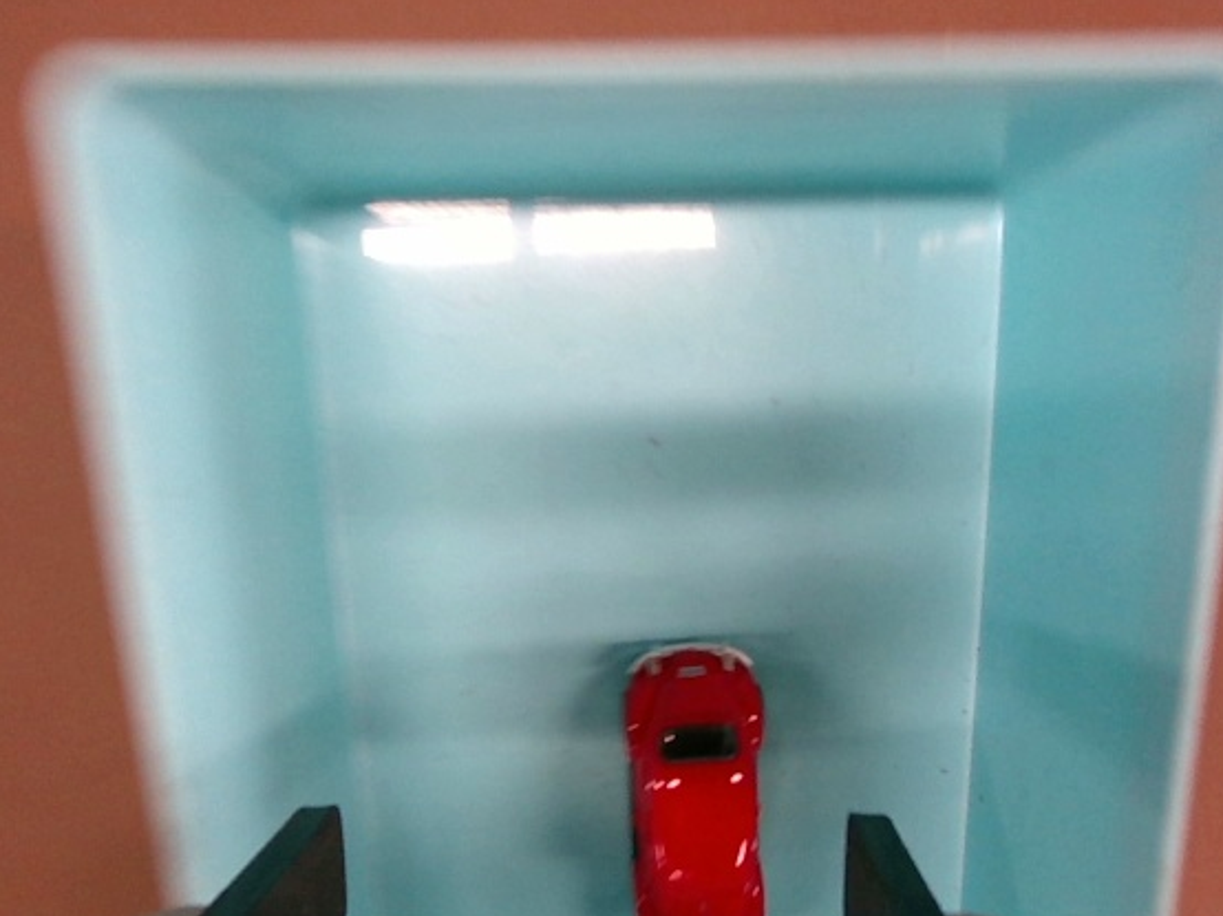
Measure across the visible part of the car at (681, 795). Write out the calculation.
Real span ≈ 4.0 cm
Endpoints: (633, 796), (758, 795)
Span in the image = √((758 − 633)² + (796 − 795)²) = 125 px
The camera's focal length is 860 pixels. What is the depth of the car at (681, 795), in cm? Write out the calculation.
Distance = focal length × real span ÷ span in the image = 860 × 4.0 ÷ 125 = 27.5 cm
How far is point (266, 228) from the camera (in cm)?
24.4
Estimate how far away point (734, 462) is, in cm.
28.6
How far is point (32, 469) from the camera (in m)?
0.275
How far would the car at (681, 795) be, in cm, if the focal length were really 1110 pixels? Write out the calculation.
Distance = focal length × real span ÷ span in the image = 1110 × 4.0 ÷ 125 = 35.5 cm
